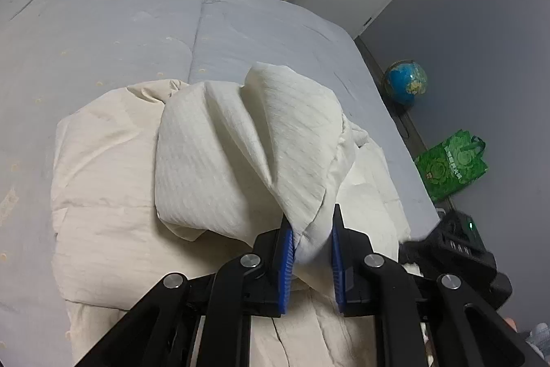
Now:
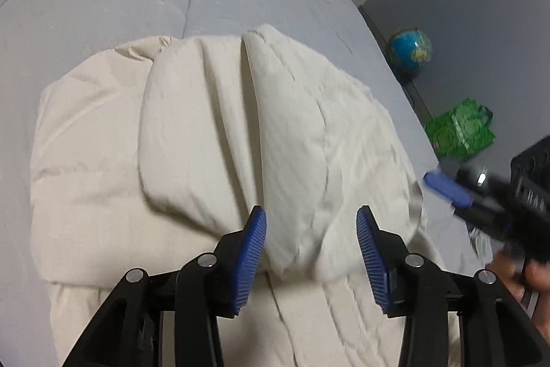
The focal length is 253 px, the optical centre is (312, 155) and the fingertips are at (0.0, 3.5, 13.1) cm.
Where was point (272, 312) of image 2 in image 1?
[271, 333]
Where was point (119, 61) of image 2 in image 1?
[133, 101]
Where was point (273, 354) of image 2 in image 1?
out of view
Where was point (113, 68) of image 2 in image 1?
[128, 108]
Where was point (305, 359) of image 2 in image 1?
out of view
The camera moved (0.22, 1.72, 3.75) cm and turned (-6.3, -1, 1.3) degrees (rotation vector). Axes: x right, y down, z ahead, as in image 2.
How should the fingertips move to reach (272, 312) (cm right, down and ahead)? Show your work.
Match in image 1: (271, 333)
Lens distortion: too large to triangulate
Depth by eye: about 22.5 cm
Right of the camera: about -4.1 cm
Down from the camera: about 16.3 cm
Offset = (right, down, depth) - fingertips = (-4.1, 16.3, 22.5) - (0.0, 3.5, 13.1) = (-4.1, 12.8, 9.4) cm
Would closing now pinch that exact spot? no
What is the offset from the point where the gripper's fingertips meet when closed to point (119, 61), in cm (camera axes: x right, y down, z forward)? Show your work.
Match in image 1: (133, 101)
Lens distortion: too large to triangulate
Depth by eye: about 20.7 cm
Right of the camera: about -21.5 cm
Down from the camera: about -10.4 cm
Offset = (right, down, depth) - fingertips = (-21.5, -10.4, 20.7) - (0.0, 3.5, 13.1) = (-21.5, -13.9, 7.6) cm
Would closing now pinch that exact spot? no
